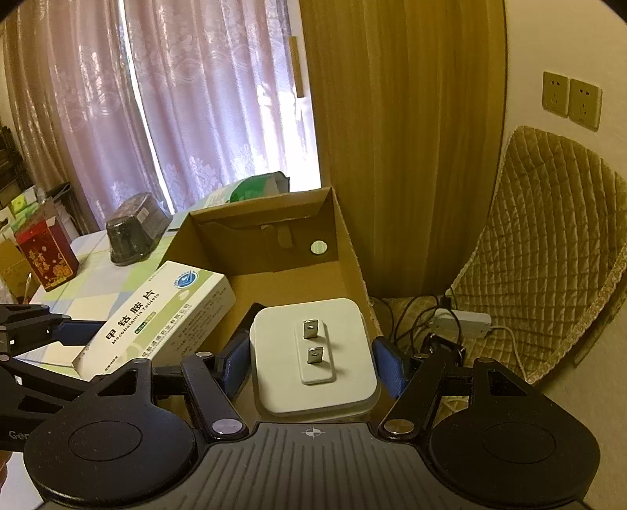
Now find how far the white plug near <314, 357> is from the pill box near <157, 318>.
Options: 11.9 cm | 24.9 cm
11.9 cm

What depth does the camera see the cardboard box near <267, 224> at?
Options: 40.8 cm | 19.9 cm
40.8 cm

Please determine how far apart the spot at pixel <384, 60> and the cardboard box near <267, 224> are.
Options: 28.0 cm | 44.5 cm
44.5 cm

